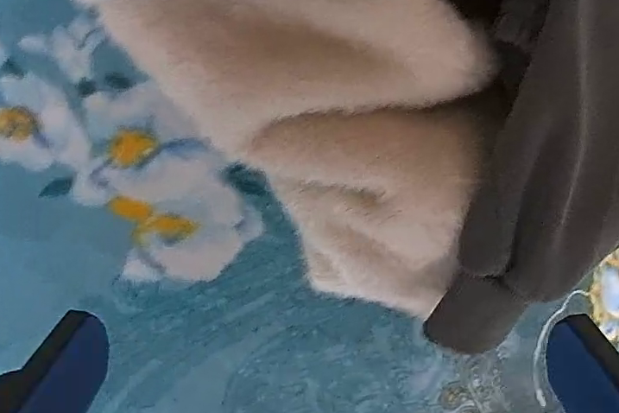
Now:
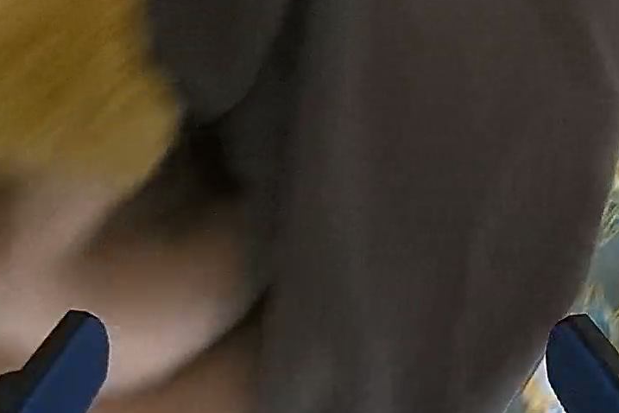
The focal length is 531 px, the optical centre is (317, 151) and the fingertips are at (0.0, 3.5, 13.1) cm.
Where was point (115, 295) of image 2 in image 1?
[436, 14]
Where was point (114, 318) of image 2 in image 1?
[426, 33]
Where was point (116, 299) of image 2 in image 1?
[435, 16]
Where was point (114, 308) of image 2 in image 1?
[433, 21]
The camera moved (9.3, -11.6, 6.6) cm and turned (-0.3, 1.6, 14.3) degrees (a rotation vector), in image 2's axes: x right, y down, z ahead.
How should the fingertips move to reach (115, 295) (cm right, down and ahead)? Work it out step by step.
Same point in image 1: (436, 14)
Lens distortion: noticeable, but triangulation still works here
With the camera's turn undone = (436, 14) rotated by (0.3, -1.6, -14.3) degrees = (383, -12)
Disparity in y = -12 − 295 = -307 px
Pixels from centre = -12 − 151 = -163 px
Depth = (focal length × move down − pixels from centre × move ahead) ÷ disparity = (531 × (-11.6) − (-163) × 6.6) ÷ (-307) = (-6159.6 − (-1075.8)) ÷ (-307) = -5083.8 ÷ (-307) = 16.6 cm
Right of the camera ≈ -6.8 cm
Down from the camera ≈ 4.8 cm
From the fingertips = (right, down, depth) − fingertips = (-6.8, 4.8, 16.6) − (0.0, 3.5, 13.1) = (-6.8, 1.3, 3.5) cm
Between the fingers? no
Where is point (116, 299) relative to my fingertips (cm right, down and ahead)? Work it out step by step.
Same point in image 1: (435, 16)
Lens distortion: noticeable, but triangulation still works here
With the camera's turn undone = (435, 16) rotated by (0.3, -1.6, -14.3) degrees = (383, -9)
Disparity in y = -9 − 299 = -308 px
Pixels from centre = -9 − 151 = -160 px
Depth = (focal length × move down − pixels from centre × move ahead) ÷ disparity = (531 × (-11.6) − (-160) × 6.6) ÷ (-308) = (-6159.6 − (-1056)) ÷ (-308) = -5103.6 ÷ (-308) = 16.6 cm
Right of the camera ≈ -6.8 cm
Down from the camera ≈ 5.0 cm
From the fingertips = (right, down, depth) − fingertips = (-6.8, 5.0, 16.6) − (0.0, 3.5, 13.1) = (-6.8, 1.5, 3.5) cm
Between the fingers? no
